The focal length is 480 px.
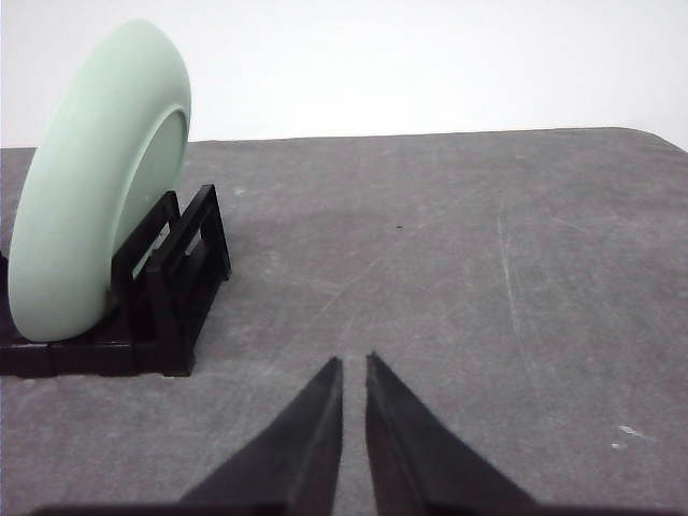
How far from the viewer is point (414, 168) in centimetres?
58.8

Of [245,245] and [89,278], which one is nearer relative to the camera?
[89,278]

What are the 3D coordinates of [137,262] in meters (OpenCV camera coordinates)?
(-0.121, 0.003, 0.273)

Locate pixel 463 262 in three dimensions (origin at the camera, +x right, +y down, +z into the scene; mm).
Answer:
(91, 5, 402)

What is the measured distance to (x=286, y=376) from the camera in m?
0.296

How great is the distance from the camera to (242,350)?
1.040 feet

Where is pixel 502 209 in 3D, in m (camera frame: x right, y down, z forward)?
(0.148, -0.047, 0.484)

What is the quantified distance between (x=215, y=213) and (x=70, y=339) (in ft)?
0.419

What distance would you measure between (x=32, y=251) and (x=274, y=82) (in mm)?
511

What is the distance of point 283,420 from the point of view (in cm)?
9.1

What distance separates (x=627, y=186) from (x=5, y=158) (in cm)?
77.5

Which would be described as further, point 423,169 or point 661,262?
point 423,169

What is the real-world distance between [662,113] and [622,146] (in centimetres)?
12.3

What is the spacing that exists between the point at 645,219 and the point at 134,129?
439mm

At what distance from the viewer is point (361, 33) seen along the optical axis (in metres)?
0.638

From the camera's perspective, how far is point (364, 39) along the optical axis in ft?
2.103

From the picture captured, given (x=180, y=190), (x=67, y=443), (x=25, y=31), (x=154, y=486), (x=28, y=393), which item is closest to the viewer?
(x=154, y=486)

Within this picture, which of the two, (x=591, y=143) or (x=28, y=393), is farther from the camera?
(x=591, y=143)

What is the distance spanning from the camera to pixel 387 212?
48.7cm

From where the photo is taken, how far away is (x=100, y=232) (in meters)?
0.236

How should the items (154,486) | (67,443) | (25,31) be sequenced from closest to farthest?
(154,486) < (67,443) < (25,31)

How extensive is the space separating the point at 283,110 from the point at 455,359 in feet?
1.627

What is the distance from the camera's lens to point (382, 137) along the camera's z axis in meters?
0.697
